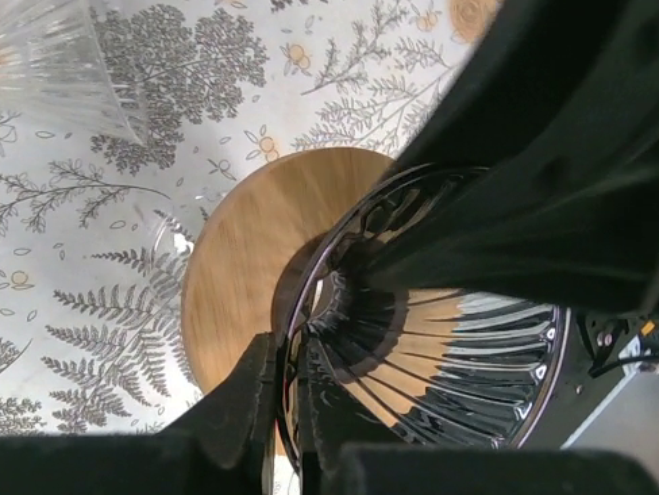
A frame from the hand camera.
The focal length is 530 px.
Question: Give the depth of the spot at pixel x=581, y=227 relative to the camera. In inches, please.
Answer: The spot at pixel x=581, y=227 has a depth from the camera of 5.6 inches.

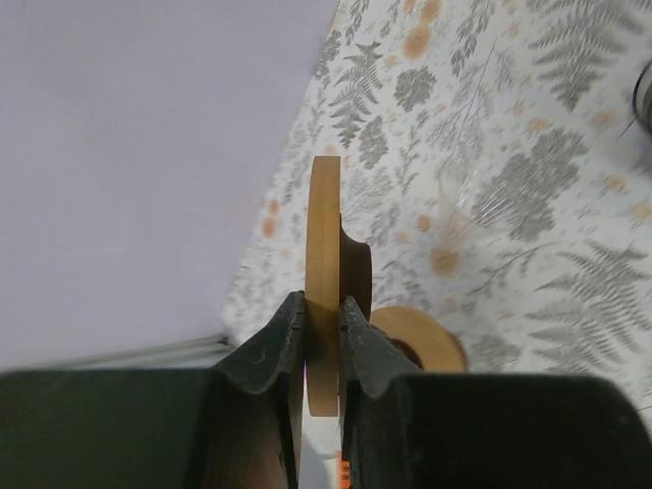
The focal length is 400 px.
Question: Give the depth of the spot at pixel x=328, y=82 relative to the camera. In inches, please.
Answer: The spot at pixel x=328, y=82 has a depth from the camera of 25.0 inches.

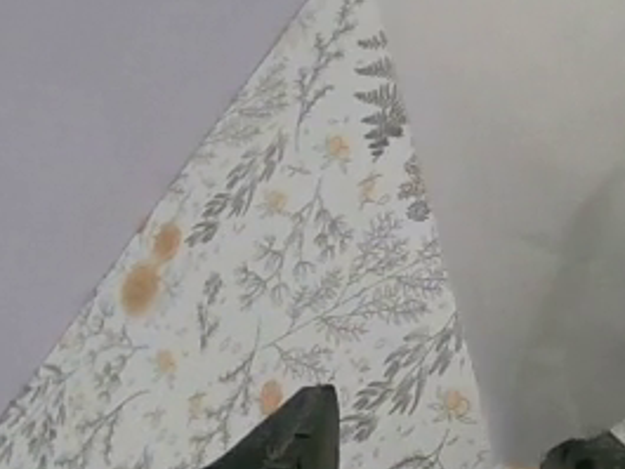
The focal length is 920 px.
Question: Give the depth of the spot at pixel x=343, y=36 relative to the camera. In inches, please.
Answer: The spot at pixel x=343, y=36 has a depth from the camera of 24.8 inches.

